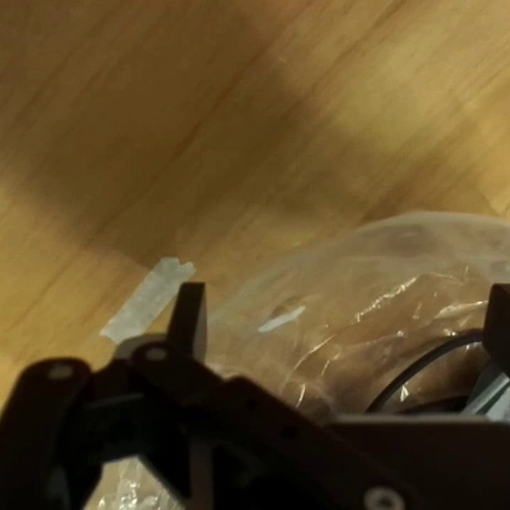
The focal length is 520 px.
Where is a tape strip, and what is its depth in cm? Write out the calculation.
Position in the image: (153, 295)
Edges: (114, 342), (179, 262)
Apparent span = sqrt((179 - 114)^2 + (342 - 262)^2) = 103 px
Real span: about 4.0 cm
Depth = focal length * real span / apparent span = 520 * 4.0 / 103 = 20.2 cm
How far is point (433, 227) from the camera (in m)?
0.20
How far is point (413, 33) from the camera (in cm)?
17.1
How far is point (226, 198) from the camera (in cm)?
18.0
